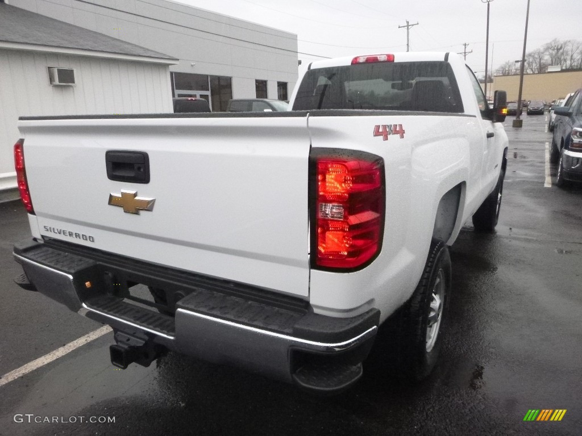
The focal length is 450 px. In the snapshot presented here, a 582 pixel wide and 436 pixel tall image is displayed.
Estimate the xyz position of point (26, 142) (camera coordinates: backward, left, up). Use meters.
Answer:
(-2.78, 1.62, 0.46)

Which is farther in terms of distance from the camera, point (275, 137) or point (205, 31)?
point (205, 31)

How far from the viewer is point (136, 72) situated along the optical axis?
11.2 metres

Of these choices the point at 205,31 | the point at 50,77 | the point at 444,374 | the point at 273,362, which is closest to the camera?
the point at 273,362

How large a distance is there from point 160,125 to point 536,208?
7.11 metres

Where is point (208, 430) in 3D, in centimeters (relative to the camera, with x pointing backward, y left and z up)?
(-246, 44, -115)

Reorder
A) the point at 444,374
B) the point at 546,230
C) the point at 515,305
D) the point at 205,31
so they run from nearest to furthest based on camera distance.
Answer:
the point at 444,374, the point at 515,305, the point at 546,230, the point at 205,31

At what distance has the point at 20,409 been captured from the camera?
8.66 ft

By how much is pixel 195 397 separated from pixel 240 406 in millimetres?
299

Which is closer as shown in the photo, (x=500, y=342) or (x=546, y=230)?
(x=500, y=342)

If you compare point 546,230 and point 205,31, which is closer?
point 546,230

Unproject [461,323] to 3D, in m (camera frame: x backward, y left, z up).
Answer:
(-3.60, -1.35, -0.84)

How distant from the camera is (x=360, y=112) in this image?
186 centimetres

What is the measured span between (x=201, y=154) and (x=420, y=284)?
136 cm

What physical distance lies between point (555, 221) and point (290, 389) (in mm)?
5617

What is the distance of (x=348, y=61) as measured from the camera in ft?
14.5

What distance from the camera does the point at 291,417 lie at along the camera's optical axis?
2547 millimetres

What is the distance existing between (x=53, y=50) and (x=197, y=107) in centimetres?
674

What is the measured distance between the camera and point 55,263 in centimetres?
261

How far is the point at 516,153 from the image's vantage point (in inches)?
586

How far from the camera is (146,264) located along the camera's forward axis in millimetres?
2451

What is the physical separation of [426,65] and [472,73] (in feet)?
2.65

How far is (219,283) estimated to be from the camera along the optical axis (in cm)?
218
